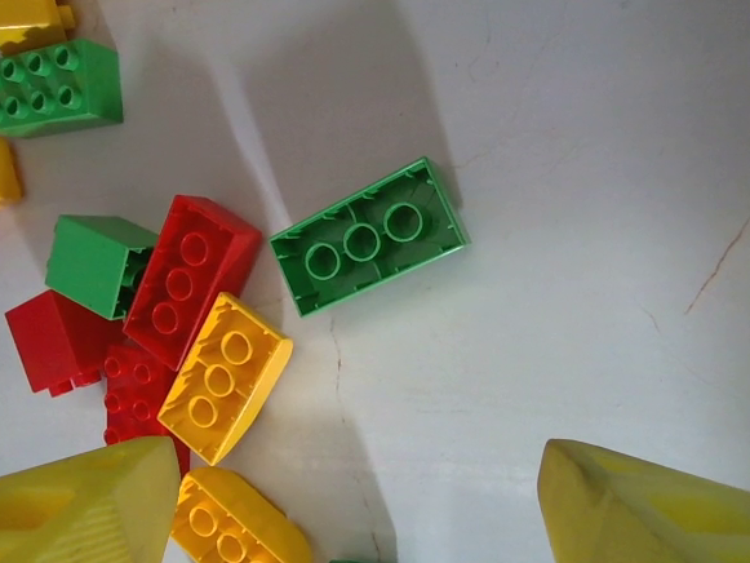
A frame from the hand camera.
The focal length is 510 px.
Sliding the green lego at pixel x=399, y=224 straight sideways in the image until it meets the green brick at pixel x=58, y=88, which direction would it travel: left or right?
left
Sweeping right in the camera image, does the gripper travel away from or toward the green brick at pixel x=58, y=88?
away from
